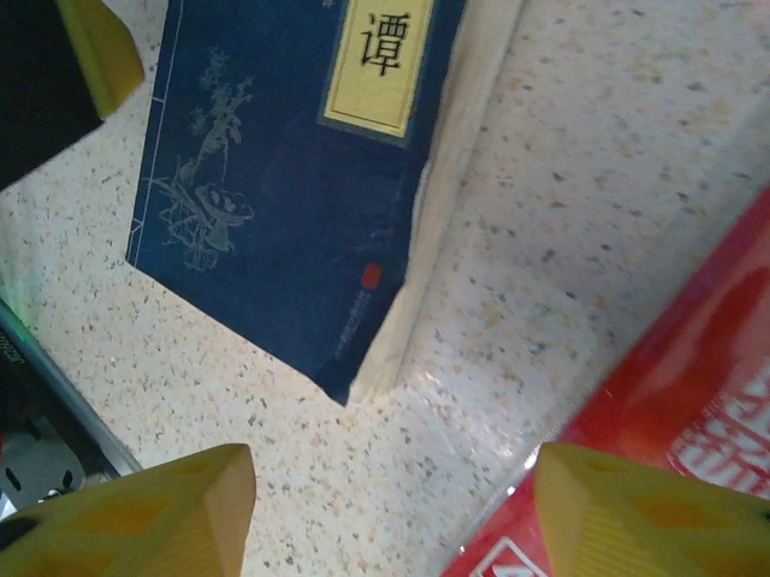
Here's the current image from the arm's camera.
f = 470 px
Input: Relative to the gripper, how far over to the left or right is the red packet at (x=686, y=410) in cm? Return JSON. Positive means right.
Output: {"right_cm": 7.2}
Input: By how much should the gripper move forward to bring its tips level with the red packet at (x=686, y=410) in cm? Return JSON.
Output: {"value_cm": 2.3}
